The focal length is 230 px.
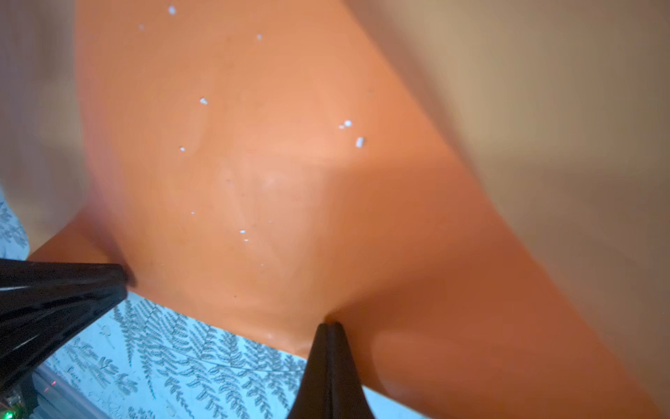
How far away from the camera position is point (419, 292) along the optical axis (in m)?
0.079

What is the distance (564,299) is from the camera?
2.58 inches

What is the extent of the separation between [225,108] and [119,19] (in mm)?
56

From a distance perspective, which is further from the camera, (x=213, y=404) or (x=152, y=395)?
(x=152, y=395)

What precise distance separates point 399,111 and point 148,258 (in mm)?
147

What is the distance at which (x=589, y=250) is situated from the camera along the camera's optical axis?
0.062 metres

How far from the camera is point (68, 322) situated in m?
0.107

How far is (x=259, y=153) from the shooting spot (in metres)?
0.080

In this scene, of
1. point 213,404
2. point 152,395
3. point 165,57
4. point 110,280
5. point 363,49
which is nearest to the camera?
point 363,49

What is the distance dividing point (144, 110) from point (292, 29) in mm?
70

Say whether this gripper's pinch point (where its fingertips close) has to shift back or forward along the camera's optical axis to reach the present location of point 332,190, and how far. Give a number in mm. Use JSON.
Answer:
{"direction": "back", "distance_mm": 17}

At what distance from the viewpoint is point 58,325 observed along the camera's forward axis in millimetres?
105

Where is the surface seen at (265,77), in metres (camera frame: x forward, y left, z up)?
(0.072, 0.020, 0.036)

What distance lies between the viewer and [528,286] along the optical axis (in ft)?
0.221

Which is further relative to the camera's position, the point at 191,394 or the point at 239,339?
the point at 191,394

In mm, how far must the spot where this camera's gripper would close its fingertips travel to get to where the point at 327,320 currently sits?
6

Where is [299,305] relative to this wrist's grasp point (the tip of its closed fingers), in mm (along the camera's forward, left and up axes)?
(5, 12, 11)

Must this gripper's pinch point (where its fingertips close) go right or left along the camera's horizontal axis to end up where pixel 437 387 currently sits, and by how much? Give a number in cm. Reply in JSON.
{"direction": "right", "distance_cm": 4.0}

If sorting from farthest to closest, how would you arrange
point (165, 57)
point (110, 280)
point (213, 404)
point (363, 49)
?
1. point (213, 404)
2. point (110, 280)
3. point (165, 57)
4. point (363, 49)

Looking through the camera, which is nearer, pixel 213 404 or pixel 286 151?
pixel 286 151

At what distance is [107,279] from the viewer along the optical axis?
0.381 feet

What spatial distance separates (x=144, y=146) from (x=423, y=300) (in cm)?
12.2

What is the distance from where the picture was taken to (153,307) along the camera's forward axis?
0.145m

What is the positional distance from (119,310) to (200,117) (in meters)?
0.159

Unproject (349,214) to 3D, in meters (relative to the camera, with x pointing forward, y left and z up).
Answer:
(0.079, -0.006, -0.003)

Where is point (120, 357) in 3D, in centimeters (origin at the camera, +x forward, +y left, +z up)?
(17.4, 15.6, -10.6)

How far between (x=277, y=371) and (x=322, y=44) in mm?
130
